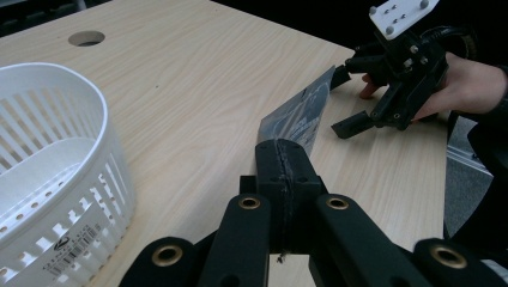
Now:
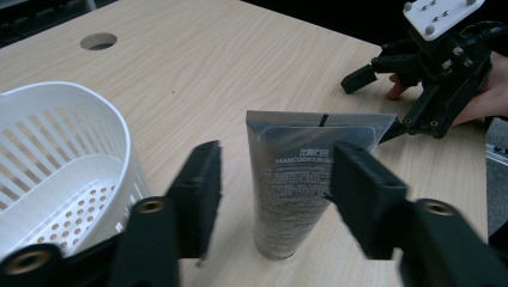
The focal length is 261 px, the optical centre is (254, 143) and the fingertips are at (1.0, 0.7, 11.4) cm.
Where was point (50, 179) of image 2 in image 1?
[30, 160]
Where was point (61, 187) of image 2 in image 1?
[42, 167]
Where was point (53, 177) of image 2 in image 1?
[33, 157]
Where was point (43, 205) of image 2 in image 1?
[24, 185]
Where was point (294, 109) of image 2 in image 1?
[271, 104]
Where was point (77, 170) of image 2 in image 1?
[58, 152]
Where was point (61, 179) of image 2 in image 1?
[42, 160]
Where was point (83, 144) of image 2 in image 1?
[67, 130]
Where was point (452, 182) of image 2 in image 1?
[414, 172]
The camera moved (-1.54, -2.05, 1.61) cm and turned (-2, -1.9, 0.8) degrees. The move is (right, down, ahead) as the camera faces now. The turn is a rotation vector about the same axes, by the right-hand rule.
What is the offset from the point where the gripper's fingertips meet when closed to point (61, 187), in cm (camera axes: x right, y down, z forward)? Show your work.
Match in image 1: (42, 167)
Lens distortion: small
Corrected for the turn = (42, 167) rotated by (2, 1.9, -0.8) degrees = (57, 160)
Disparity in y = 160 - 187 = -27 px
Pixels from centre = 160 - 143 = 17 px
Depth = (focal length * move down - pixels from centre * move ahead) / disparity = (261 * (-2.05) - 17 * 1.61) / (-27) = (-535.05 - 27.37) / (-27) = -562.42 / (-27) = 20.8 cm
Right of the camera = (x - centre x) * depth / focal length = (61 - 254) * 20.8 / 261 = -15.4 cm
Down from the camera = (y - centre y) * depth / focal length = (187 - 143) * 20.8 / 261 = 3.5 cm
From the fingertips = (right, down, depth) - fingertips = (-15.4, 3.5, 20.8) - (1.0, 0.7, 11.4) = (-16.4, 2.8, 9.4) cm
Between the fingers? no
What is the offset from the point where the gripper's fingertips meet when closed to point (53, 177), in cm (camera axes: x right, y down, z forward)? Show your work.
Match in image 1: (33, 157)
Lens distortion: small
Corrected for the turn = (33, 157) rotated by (2, 1.9, -0.8) degrees = (48, 151)
Disparity in y = 151 - 177 = -26 px
Pixels from centre = 151 - 143 = 8 px
Depth = (focal length * move down - pixels from centre * move ahead) / disparity = (261 * (-2.05) - 8 * 1.61) / (-26) = (-535.05 - 12.88) / (-26) = -547.93 / (-26) = 21.1 cm
Right of the camera ≈ -16.4 cm
Down from the camera ≈ 2.8 cm
From the fingertips = (right, down, depth) - fingertips = (-16.4, 2.8, 21.1) - (1.0, 0.7, 11.4) = (-17.4, 2.1, 9.7) cm
Between the fingers? no
